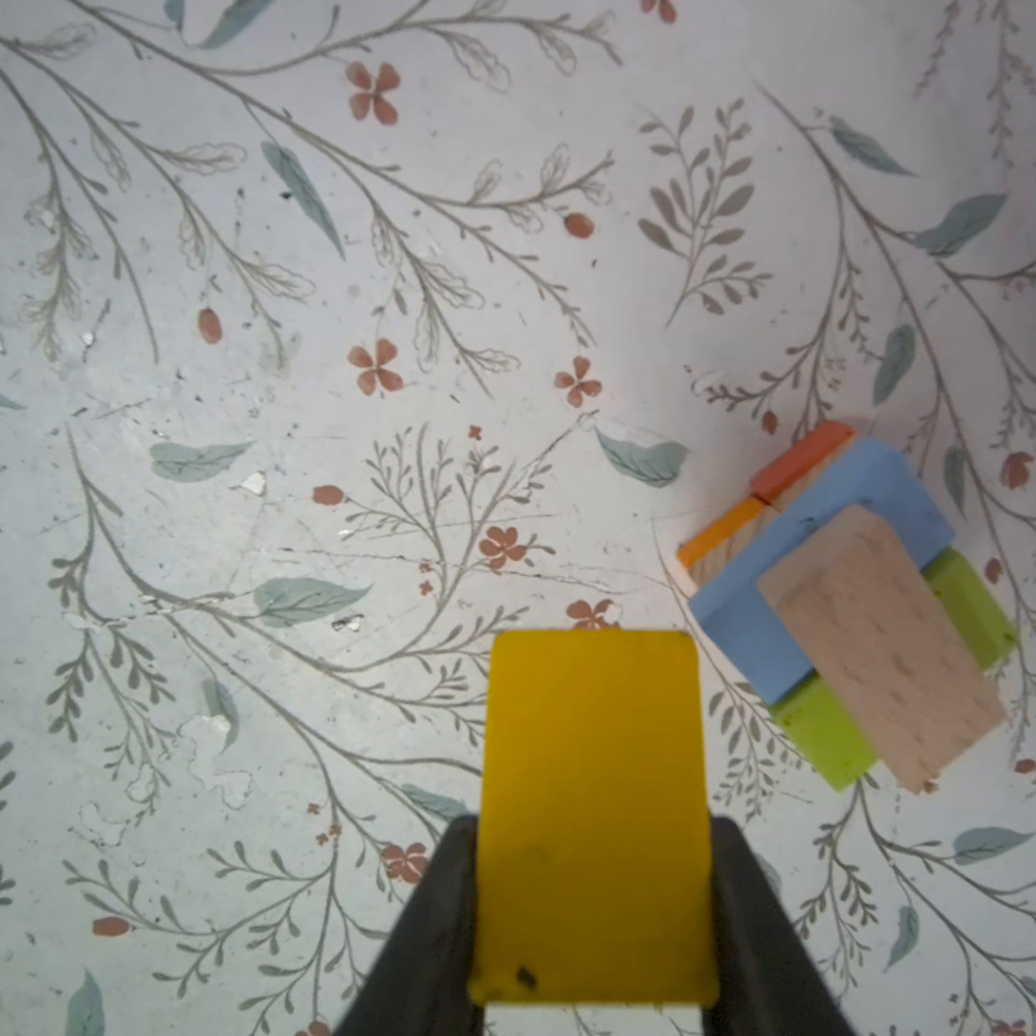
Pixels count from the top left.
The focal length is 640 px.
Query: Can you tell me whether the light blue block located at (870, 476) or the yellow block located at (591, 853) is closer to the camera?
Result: the yellow block
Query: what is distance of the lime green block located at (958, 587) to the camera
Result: 15.6 centimeters
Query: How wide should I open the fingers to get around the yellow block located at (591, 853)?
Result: 2.9 centimeters
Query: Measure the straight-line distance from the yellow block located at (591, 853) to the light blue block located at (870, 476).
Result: 10.5 centimeters
